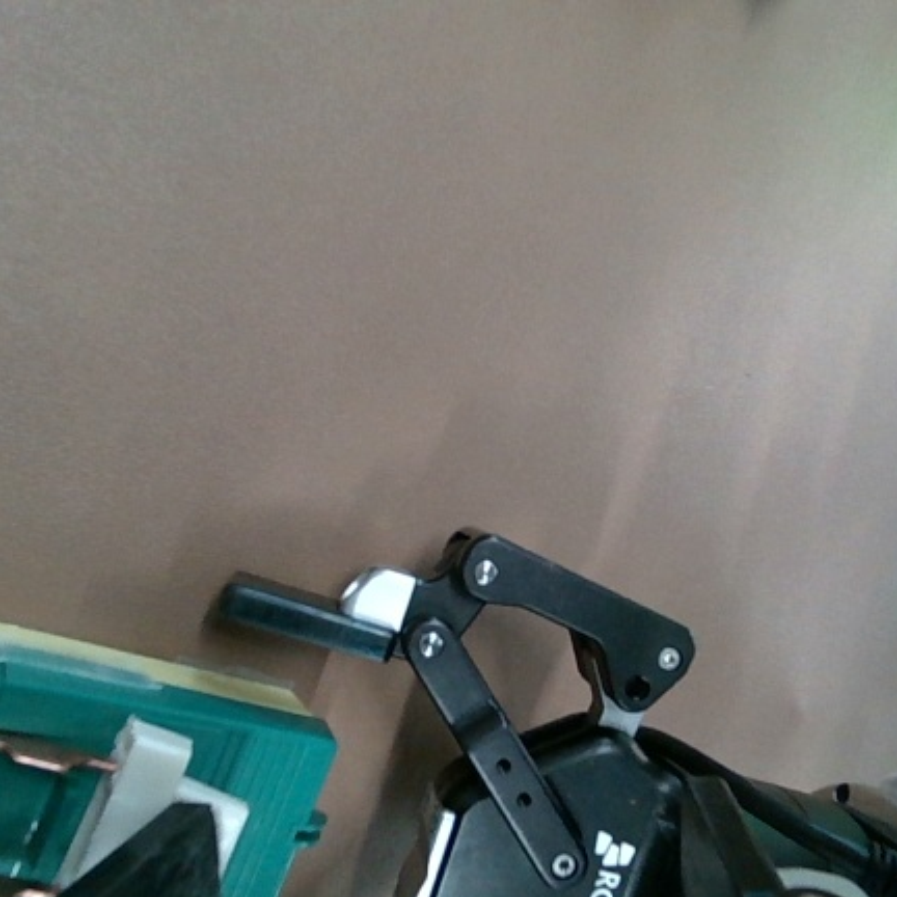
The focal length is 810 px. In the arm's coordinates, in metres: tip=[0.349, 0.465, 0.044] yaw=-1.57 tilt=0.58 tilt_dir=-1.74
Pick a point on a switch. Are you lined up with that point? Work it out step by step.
Switch: pixel (142, 781)
Spot straight below the gripper: (349, 704)
Gap right in the picture ≈ -0.055 m
Gap up in the picture ≈ 0.019 m (as if seen from straight overhead; perspective puts the point's pixel below the landing spot)
Picture right, in the arm's axes = (cos(yaw), sin(yaw)) = (cos(-1.57), sin(-1.57)) = (0.001, -1.000)
Picture up, in the arm's axes = (-sin(yaw), cos(yaw)) = (1.000, 0.001)
Move = gap right × picture right + gap up × picture up = -0.055 × (0.001, -1.000) + 0.019 × (1.000, 0.001) = (0.019, 0.055) m
Target = tip + move = (0.349, 0.465) + (0.019, 0.055) = (0.368, 0.520) m
Distance to move = √(0.019² + 0.055²) = 0.058 m
Lined up (within 0.02 m)? 0.058 ≥ 0.02, so no
